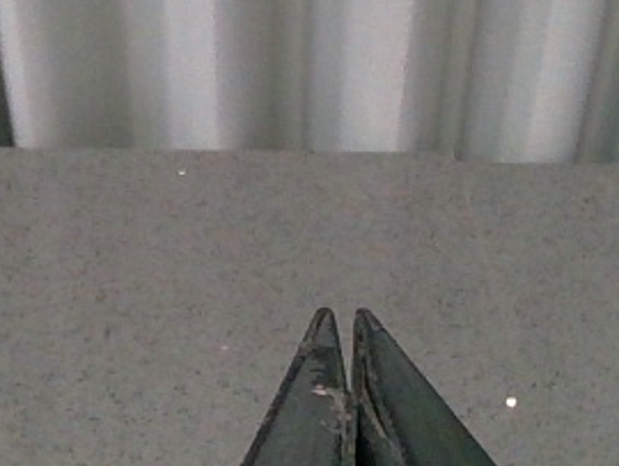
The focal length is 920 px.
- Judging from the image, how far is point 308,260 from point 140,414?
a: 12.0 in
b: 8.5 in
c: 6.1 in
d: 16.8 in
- c
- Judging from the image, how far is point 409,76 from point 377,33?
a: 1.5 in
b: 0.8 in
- a
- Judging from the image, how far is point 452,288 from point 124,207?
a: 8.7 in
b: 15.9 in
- a
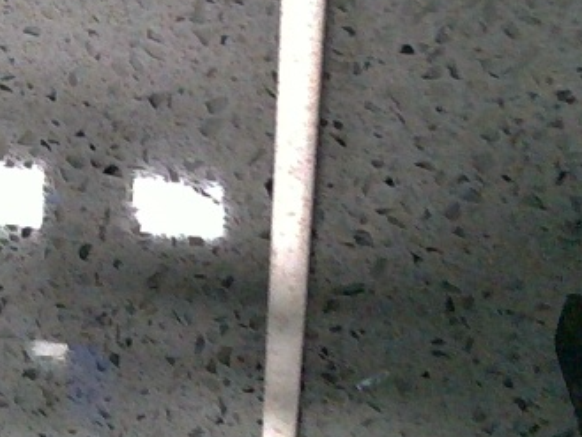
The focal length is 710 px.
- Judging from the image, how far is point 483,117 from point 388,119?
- 0.6 in
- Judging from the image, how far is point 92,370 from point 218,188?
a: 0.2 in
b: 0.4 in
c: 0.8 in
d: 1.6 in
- d
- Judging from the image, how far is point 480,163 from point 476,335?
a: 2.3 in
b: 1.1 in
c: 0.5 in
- b
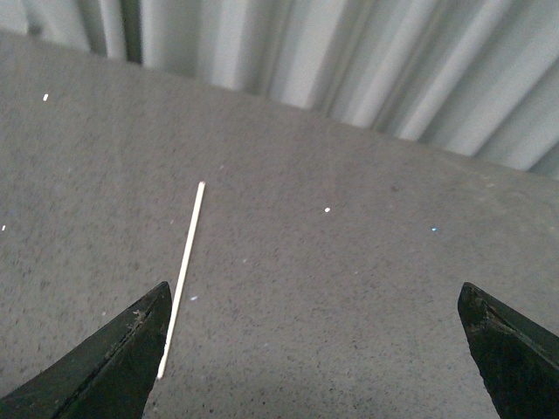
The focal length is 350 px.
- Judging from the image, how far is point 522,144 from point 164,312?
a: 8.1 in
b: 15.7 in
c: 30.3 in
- c
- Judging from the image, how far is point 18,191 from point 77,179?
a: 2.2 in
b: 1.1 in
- a
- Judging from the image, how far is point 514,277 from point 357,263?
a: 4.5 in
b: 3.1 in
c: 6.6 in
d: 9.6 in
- d
